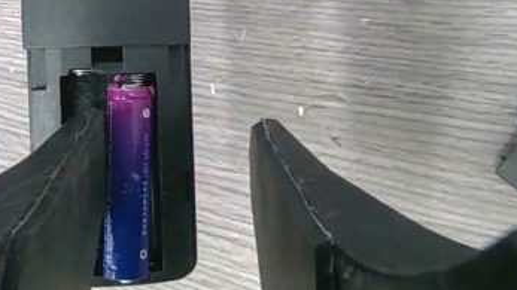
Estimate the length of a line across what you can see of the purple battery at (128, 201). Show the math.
True span ≈ 4.5 cm
Endpoints: (126, 282), (132, 76)
Span in the image = √((132 - 126)² + (282 - 76)²) = 206 px
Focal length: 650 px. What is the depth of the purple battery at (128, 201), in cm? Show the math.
Depth = focal length · true span / span in the image = 650 · 4.5 / 206 = 14.2 cm
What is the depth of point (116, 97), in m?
0.142
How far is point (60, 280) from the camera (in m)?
0.095
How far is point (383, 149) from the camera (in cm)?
19.8
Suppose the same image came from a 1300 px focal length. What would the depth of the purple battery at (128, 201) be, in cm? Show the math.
Depth = focal length · true span / span in the image = 1300 · 4.5 / 206 = 28.4 cm
